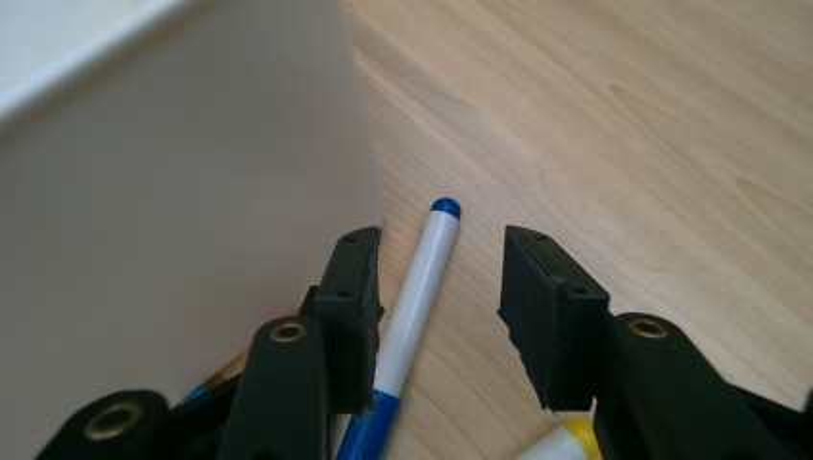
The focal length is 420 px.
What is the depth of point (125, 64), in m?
0.068
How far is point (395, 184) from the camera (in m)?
0.210
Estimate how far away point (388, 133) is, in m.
0.222
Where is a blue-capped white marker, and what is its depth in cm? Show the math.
Position in the image: (413, 288)
Edge pixels: (387, 326), (419, 338)
Size in the image = √((419 - 387)² + (338 - 326)²) = 34 px
True size ≈ 1.4 cm
Distance = focal length · true size / size in the image = 420 · 1.4 / 34 = 17.3 cm
